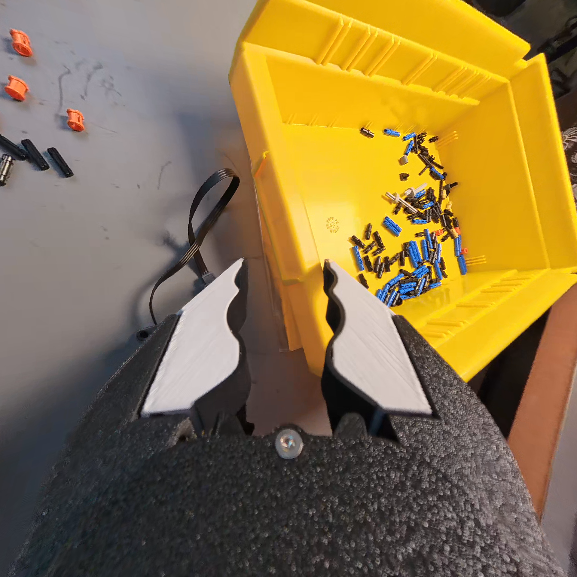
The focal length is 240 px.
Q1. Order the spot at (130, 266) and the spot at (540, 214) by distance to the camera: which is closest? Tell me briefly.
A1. It looks like the spot at (130, 266) is nearer.

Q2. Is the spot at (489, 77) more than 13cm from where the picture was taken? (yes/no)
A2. yes

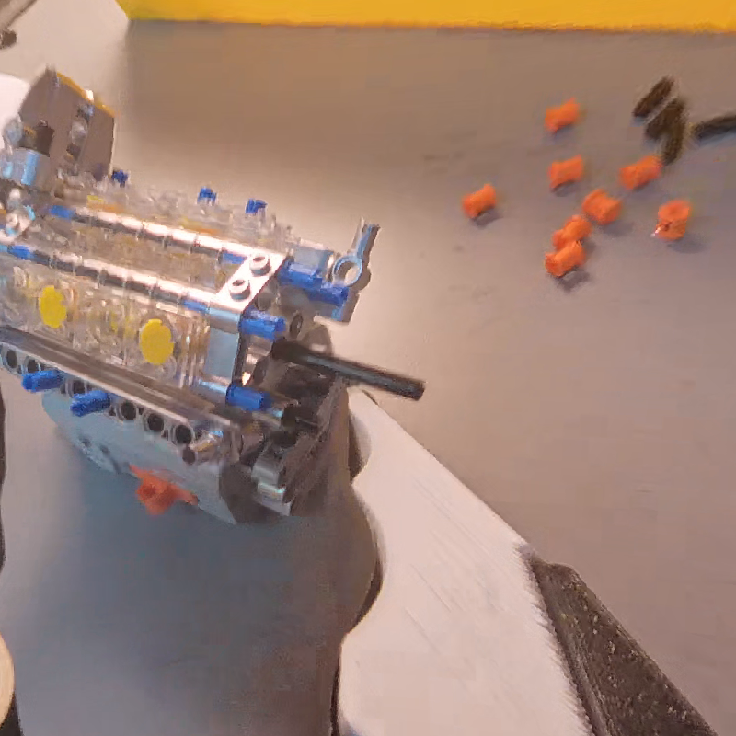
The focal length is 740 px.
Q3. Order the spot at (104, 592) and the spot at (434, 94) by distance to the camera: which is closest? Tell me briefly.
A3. It looks like the spot at (104, 592) is nearer.

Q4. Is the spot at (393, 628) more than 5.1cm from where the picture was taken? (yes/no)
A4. yes

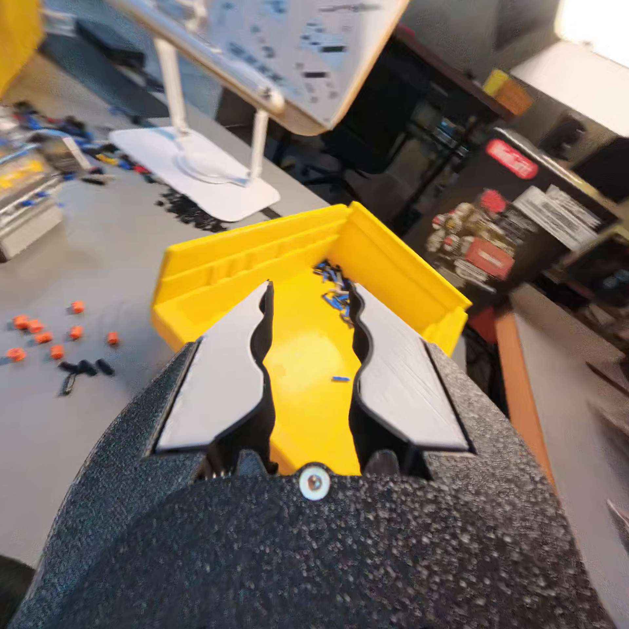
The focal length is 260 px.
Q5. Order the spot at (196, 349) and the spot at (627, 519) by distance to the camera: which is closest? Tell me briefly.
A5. It looks like the spot at (196, 349) is nearer.

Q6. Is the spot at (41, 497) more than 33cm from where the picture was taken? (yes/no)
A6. no

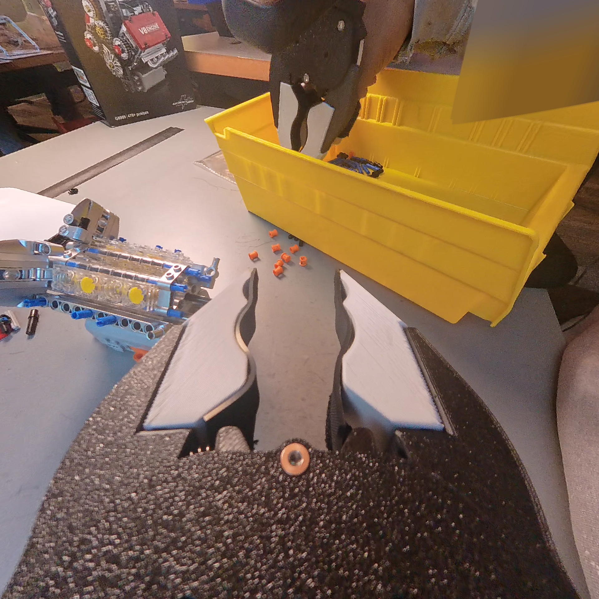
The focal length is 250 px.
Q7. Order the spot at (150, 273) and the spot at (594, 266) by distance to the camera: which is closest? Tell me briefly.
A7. It looks like the spot at (150, 273) is nearer.

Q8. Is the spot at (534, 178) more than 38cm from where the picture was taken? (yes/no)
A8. no

